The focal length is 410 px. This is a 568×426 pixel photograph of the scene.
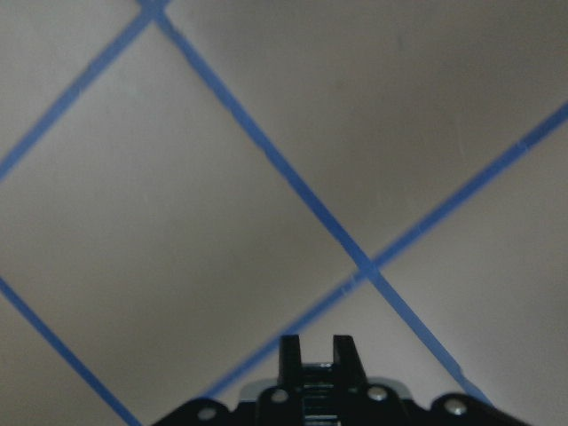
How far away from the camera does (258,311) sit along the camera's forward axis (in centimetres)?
32.1

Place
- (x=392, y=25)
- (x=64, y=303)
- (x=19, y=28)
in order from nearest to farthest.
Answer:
(x=392, y=25) < (x=19, y=28) < (x=64, y=303)

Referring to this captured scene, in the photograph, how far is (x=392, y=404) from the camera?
10.9 centimetres

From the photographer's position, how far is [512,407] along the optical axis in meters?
0.316

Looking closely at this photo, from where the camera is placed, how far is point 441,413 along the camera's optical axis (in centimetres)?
11.0

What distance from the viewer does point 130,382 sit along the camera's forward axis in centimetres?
34.4

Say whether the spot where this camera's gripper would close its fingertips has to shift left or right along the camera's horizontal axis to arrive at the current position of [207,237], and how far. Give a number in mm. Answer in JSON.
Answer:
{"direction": "left", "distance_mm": 74}

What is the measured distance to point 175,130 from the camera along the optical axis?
302 mm

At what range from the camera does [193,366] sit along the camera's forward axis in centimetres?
33.6

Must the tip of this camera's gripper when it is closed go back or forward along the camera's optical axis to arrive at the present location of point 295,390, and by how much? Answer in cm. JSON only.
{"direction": "back", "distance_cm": 4.0}

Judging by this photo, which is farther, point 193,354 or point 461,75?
point 193,354

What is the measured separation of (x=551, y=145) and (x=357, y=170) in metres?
0.132

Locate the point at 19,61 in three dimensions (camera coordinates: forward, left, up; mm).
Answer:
(303, 201, 111)

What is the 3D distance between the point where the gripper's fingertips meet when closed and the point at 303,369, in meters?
0.024

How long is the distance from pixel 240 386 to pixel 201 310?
7.2 cm

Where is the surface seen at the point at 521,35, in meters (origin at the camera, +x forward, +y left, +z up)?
(0.268, -0.152, 0.115)

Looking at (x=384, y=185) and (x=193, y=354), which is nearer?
(x=384, y=185)

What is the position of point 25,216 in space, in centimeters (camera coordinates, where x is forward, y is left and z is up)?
(32.6, 21.0, -0.5)

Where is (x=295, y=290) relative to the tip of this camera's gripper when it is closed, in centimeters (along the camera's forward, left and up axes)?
(15.6, 0.6, -0.2)

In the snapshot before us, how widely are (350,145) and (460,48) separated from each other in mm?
96

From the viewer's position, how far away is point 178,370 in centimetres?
33.8

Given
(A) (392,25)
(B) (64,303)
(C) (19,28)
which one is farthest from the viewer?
(B) (64,303)

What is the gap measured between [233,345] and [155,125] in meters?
0.181

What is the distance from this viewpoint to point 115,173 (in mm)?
312

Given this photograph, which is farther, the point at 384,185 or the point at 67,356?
the point at 67,356
